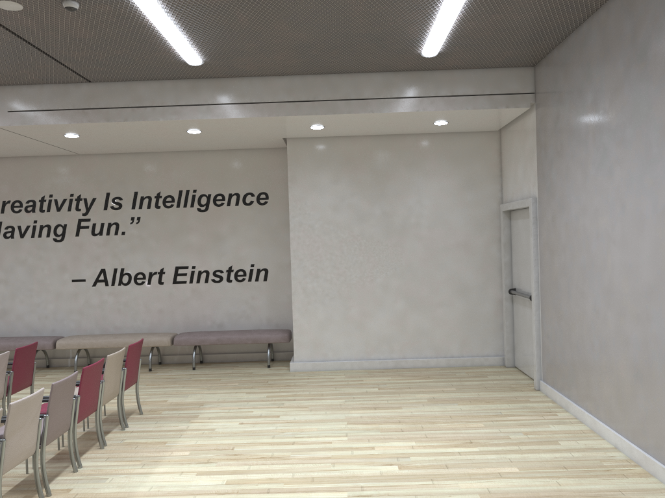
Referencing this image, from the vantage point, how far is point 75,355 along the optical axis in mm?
9591

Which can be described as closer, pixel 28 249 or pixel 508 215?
pixel 508 215

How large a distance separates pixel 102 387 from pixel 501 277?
5.72 m

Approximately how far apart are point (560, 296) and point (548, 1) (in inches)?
123

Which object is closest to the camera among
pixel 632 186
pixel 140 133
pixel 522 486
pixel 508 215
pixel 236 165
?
pixel 522 486

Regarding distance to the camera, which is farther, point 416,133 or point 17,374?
point 416,133

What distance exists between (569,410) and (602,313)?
140cm

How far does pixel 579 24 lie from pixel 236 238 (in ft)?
19.4

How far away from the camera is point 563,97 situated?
6.19m

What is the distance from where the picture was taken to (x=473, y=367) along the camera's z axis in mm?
8543

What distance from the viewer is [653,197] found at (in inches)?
176

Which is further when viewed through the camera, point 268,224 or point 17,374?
point 268,224

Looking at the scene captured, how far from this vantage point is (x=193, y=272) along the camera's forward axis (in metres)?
9.54

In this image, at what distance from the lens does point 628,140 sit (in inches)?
190

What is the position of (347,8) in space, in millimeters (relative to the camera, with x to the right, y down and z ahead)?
(130, -2137, 5104)

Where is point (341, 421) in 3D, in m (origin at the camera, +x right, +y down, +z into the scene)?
(0.10, 1.85, 6.18)

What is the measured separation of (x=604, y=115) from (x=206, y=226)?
20.7 feet

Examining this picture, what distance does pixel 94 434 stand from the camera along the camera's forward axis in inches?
236

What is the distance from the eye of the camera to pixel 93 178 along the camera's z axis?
9.54 metres

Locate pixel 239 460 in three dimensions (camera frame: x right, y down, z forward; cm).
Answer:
(-83, 189, 518)

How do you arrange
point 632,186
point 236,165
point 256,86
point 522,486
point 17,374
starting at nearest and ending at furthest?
1. point 522,486
2. point 632,186
3. point 17,374
4. point 256,86
5. point 236,165

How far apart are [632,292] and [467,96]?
3274 mm

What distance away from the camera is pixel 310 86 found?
7091mm
